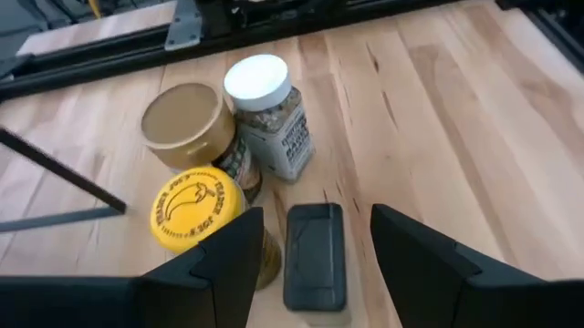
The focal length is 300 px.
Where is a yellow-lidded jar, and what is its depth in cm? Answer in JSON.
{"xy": [197, 210], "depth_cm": 14.9}
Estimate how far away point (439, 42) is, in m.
0.341
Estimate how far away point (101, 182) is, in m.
0.320
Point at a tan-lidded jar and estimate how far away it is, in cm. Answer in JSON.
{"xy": [187, 123], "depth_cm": 18.7}
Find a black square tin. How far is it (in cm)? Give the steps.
Pixel: (314, 260)
Endpoints: (314, 203), (314, 311)
Span in pixels = 311 − 203 = 108 px
Actual span ≈ 5.6 cm
Distance from the camera = focal length × actual span / span in pixels = 300 × 5.6 / 108 = 15.6 cm
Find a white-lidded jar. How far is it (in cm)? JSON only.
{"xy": [265, 104], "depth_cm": 19.5}
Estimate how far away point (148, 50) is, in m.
0.412
